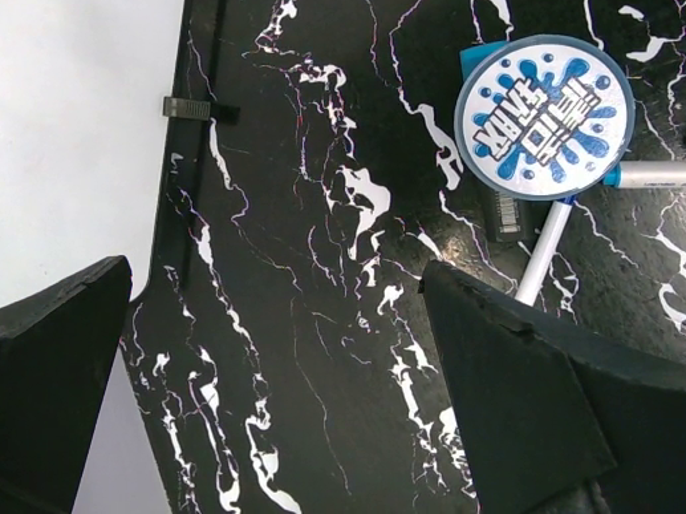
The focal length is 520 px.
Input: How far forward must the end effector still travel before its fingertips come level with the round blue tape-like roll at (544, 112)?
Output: 0.074m
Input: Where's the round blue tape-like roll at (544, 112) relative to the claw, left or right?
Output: right
